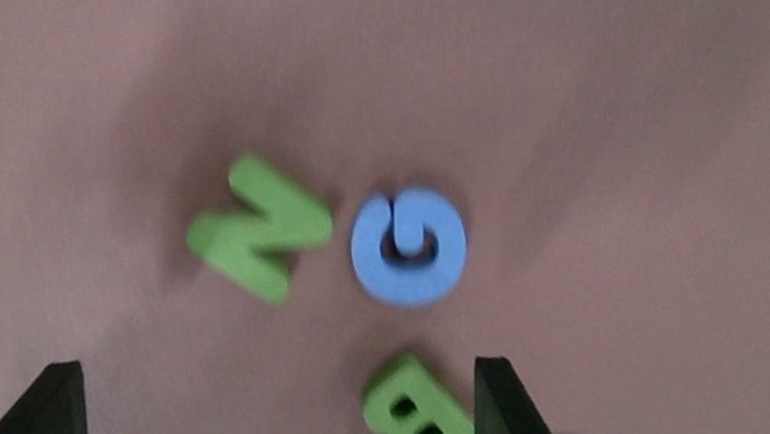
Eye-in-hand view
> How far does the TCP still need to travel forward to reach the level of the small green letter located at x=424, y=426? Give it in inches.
1.0
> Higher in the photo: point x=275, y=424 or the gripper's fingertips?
the gripper's fingertips
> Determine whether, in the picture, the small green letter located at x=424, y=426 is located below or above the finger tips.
below
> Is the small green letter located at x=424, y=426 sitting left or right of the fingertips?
right
